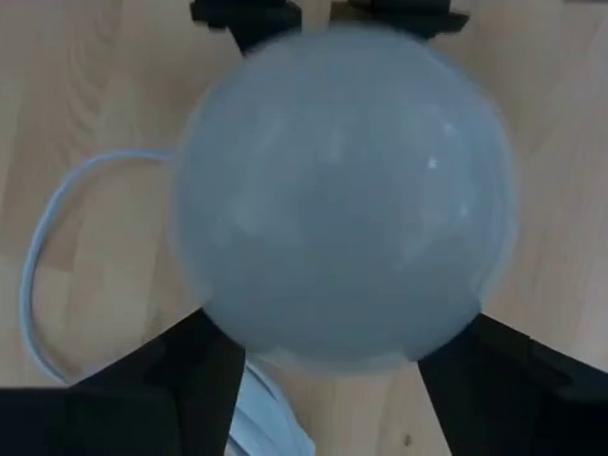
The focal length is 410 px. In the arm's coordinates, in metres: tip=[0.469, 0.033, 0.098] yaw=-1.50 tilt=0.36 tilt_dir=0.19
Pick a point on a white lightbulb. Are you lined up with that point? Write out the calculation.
White lightbulb: at (343, 196)
Going straight down, the gripper lands at: (329, 300)
Offset right in the image ≈ 0.000 m
Offset up in the image ≈ 0.024 m
Image right, in the arm's axes = (cos(yaw), sin(yaw)) = (cos(-1.50), sin(-1.50)) = (0.071, -0.997)
Image up, in the arm's axes = (-sin(yaw), cos(yaw)) = (0.997, 0.071)
Move = offset right × image right + offset up × image up = 0.000 × (0.071, -0.997) + 0.024 × (0.997, 0.071) = (0.024, 0.002) m
New position = tip + move = (0.469, 0.033) + (0.024, 0.002) = (0.493, 0.035) m
Distance to move = √(0.024² + 0.002²) = 0.024 m
Lined up (within 0.02 m)? 0.024 ≥ 0.02, so no
